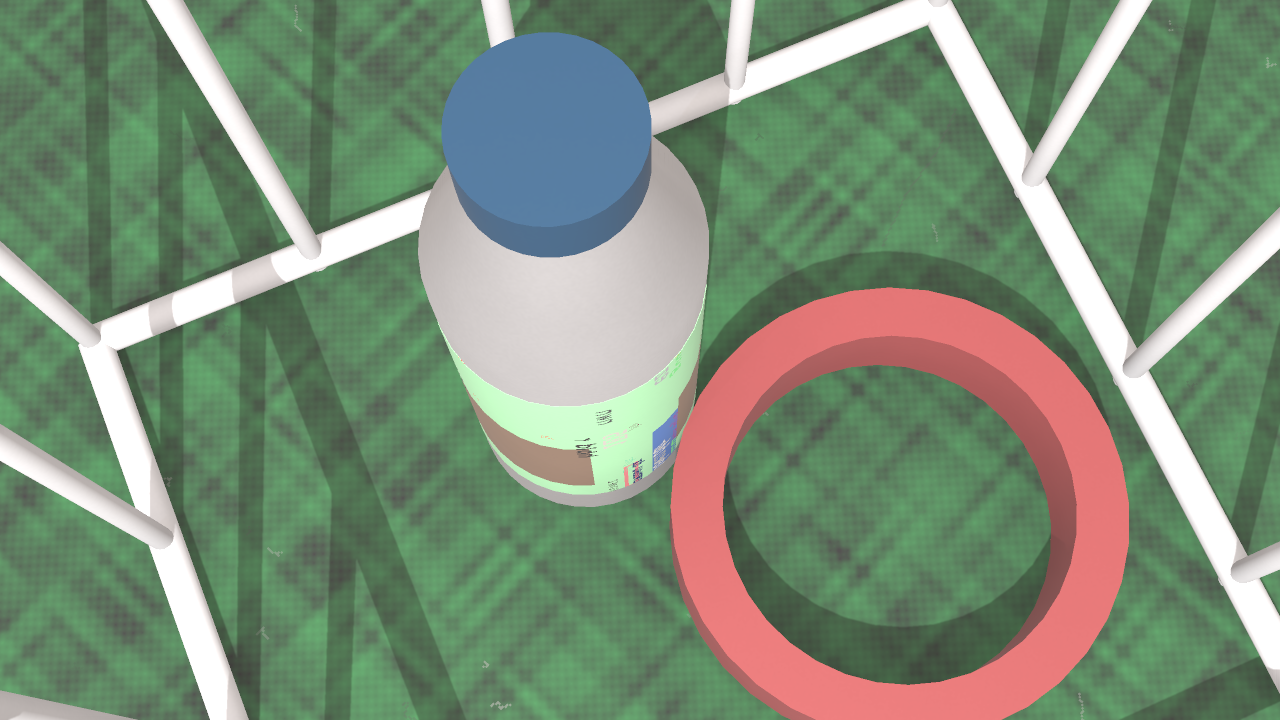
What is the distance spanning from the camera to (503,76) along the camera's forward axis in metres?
0.239

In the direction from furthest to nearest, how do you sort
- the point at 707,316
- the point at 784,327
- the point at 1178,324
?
the point at 707,316, the point at 784,327, the point at 1178,324

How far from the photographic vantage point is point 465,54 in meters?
0.414

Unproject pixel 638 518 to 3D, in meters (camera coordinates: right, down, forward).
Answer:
(0.000, 0.036, 0.382)

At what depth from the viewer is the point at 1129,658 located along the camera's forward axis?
37.3cm

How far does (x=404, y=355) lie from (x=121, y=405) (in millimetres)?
65

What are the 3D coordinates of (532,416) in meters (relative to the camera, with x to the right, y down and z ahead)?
(-0.019, 0.010, 0.302)

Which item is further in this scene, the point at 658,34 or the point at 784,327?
the point at 658,34

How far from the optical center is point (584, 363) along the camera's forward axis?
0.273m

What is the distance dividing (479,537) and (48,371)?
110 millimetres

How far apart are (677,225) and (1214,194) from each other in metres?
0.189

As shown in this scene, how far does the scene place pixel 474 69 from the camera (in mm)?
240

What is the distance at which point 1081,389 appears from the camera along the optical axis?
14.37 inches

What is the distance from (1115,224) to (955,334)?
0.061m

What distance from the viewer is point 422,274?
281mm

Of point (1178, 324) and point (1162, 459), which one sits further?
point (1162, 459)

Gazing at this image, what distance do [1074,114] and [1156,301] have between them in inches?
2.51

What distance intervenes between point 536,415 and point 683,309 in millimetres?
39

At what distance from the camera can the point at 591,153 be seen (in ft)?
0.775

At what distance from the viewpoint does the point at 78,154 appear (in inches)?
16.04

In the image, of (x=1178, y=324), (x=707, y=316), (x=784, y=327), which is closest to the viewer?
(x=1178, y=324)

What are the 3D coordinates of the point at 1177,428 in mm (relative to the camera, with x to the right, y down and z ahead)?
(122, 16, 379)
